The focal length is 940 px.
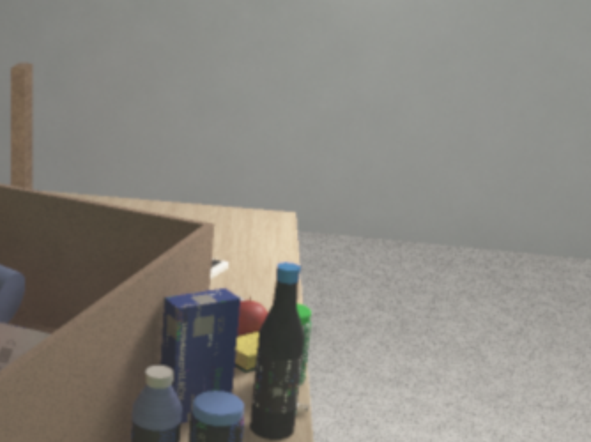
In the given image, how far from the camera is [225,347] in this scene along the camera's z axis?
1.23m

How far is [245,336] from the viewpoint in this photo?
1434 mm

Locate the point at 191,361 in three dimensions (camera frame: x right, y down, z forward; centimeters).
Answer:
(-13.4, 18.2, 120.1)

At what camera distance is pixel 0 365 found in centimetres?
118.8

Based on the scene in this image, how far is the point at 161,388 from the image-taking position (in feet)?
3.40

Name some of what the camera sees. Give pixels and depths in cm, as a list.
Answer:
- box (200, 343): 120.0 cm
- bottle (154, 435): 103.8 cm

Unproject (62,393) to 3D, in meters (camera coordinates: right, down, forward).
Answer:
(-0.243, 0.180, 0.962)

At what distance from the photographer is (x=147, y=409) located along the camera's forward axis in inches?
40.73

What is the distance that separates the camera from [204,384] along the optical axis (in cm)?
122.4

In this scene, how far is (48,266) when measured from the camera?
1424 mm

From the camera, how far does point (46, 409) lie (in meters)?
0.93
